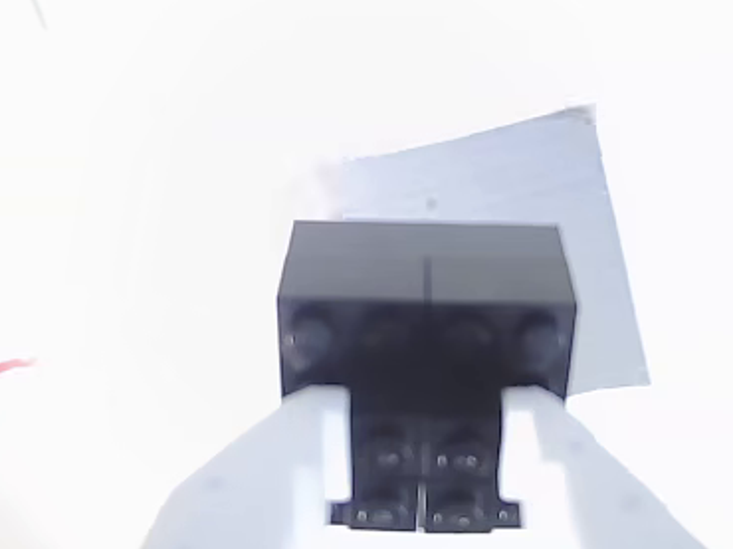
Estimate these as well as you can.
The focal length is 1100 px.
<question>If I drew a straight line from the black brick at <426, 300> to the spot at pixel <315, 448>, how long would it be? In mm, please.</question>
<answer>About 22 millimeters, straight-line.</answer>
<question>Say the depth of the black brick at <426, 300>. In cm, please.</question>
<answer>Approximately 11.8 centimeters.</answer>
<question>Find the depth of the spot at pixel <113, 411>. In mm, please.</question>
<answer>The depth is 238 millimeters.</answer>
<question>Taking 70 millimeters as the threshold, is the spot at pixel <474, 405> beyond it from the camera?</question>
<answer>yes</answer>
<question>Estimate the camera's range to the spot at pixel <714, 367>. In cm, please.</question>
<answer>I'd estimate 19.9 centimeters.</answer>
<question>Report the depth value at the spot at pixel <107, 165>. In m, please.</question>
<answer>It's 0.209 meters away.</answer>
